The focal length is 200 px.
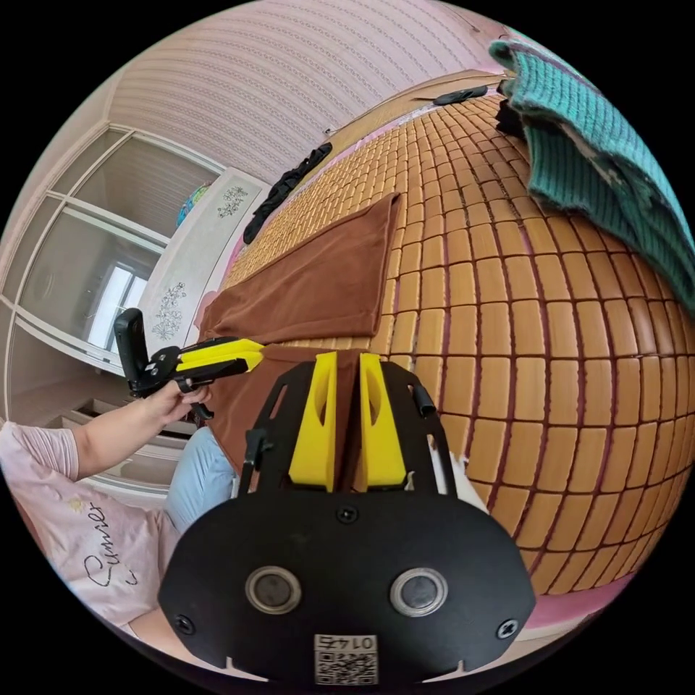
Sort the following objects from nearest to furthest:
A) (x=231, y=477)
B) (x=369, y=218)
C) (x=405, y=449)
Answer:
(x=405, y=449)
(x=369, y=218)
(x=231, y=477)

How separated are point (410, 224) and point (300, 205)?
1.717 feet

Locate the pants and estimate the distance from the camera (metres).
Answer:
(311,282), 0.262 metres

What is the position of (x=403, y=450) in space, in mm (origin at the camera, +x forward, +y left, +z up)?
(65, -19, -34)

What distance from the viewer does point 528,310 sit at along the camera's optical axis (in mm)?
94

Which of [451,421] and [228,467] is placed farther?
[228,467]

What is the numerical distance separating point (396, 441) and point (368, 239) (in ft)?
0.73

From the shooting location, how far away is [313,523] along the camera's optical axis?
0.04 meters

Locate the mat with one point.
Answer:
[550,347]

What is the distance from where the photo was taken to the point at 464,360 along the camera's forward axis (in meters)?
0.12

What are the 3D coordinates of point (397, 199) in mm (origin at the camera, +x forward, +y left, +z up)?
(214, -64, 200)

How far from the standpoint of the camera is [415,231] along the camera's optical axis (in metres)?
0.18

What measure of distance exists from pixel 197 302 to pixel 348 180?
126.9cm

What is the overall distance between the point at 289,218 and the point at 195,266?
3.400 ft

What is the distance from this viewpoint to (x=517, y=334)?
9.6 cm

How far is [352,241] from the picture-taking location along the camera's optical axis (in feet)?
0.78

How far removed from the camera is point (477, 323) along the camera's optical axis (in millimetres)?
115

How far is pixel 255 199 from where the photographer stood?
133.0 cm

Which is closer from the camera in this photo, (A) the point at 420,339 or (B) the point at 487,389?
(B) the point at 487,389
